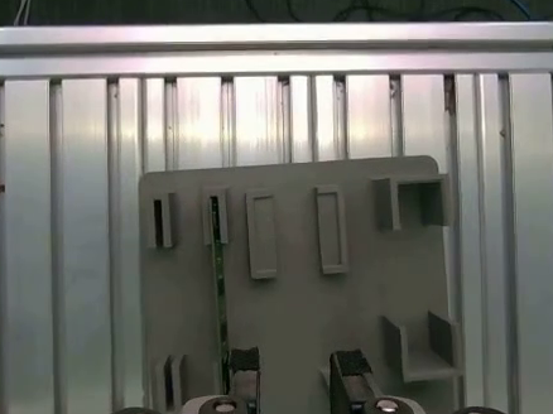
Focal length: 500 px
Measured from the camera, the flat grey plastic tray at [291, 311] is 34.5 cm away.
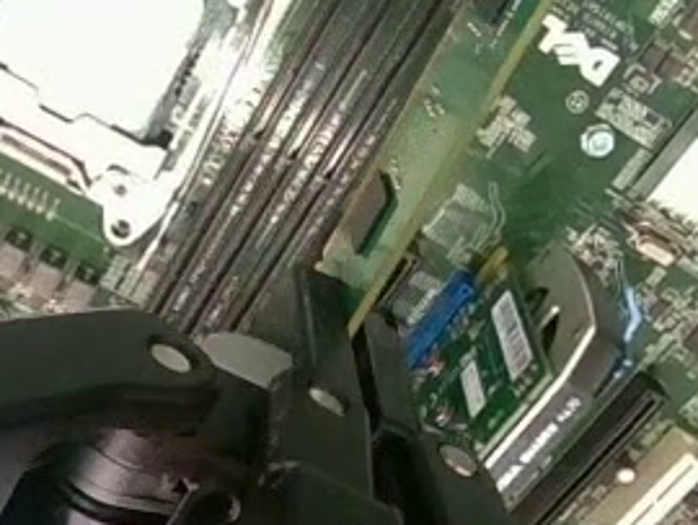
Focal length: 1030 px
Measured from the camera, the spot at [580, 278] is 23.2 cm away.
